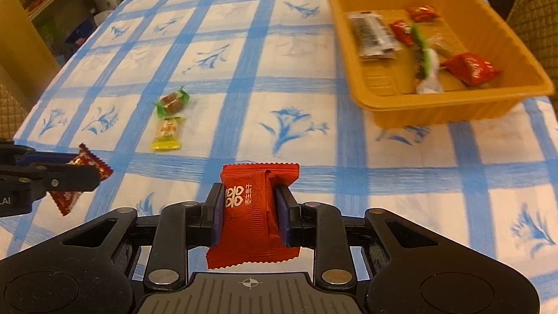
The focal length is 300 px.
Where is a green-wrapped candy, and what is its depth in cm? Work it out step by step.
Location: (171, 102)
Opposite edges: (157, 111), (189, 95)
Span in the image = √((189 - 157)² + (111 - 95)²) = 36 px
Physical span ≈ 4.1 cm
Depth = focal length × physical span / span in the image = 300 × 4.1 / 36 = 34.2 cm
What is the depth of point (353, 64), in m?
0.236
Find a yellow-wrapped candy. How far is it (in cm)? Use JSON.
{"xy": [168, 133], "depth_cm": 30.3}
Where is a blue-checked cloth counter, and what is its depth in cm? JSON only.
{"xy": [250, 84], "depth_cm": 34.2}
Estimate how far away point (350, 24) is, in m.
0.367
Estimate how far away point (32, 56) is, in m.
0.828
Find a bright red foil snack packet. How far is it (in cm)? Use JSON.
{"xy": [253, 214], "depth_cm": 12.5}
